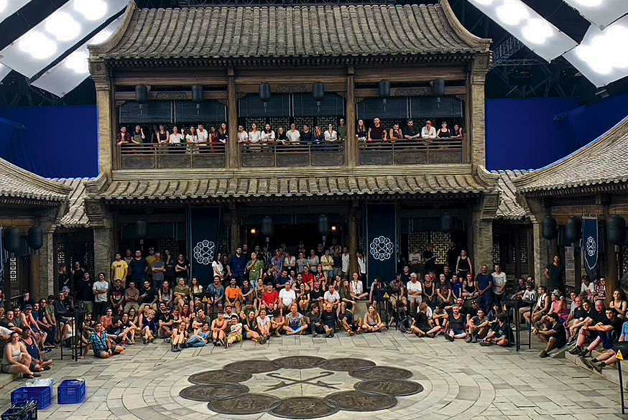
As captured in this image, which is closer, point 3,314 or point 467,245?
point 3,314

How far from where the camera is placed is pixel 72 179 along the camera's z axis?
971 inches

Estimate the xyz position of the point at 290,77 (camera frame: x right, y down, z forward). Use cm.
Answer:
(-74, -417, 2072)

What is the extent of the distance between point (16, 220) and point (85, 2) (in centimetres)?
1320

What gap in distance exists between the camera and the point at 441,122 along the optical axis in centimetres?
2161

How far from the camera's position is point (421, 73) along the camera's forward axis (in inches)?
818

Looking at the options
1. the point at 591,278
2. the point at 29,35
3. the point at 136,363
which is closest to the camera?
the point at 136,363

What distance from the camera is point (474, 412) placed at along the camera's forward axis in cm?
1069

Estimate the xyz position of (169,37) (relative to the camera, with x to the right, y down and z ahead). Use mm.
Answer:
(-4739, -5645, 21417)

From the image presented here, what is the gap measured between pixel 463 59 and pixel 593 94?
13.1 metres

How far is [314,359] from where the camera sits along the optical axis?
14.3 metres

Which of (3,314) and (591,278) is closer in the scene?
(3,314)

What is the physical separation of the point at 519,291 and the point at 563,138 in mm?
17203

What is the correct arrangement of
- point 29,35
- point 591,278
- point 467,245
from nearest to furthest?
point 591,278
point 467,245
point 29,35

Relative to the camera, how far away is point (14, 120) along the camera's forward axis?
1268 inches

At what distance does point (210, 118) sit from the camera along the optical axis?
21339mm

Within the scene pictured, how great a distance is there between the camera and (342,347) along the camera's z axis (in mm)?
15578

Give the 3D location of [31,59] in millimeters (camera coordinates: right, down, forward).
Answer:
(-11572, -6161, 26805)

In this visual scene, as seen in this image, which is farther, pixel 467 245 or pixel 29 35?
pixel 29 35

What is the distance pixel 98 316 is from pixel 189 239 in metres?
3.66

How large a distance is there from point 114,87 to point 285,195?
662cm

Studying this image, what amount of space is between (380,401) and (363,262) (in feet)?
29.5

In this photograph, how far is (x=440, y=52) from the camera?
1993 cm
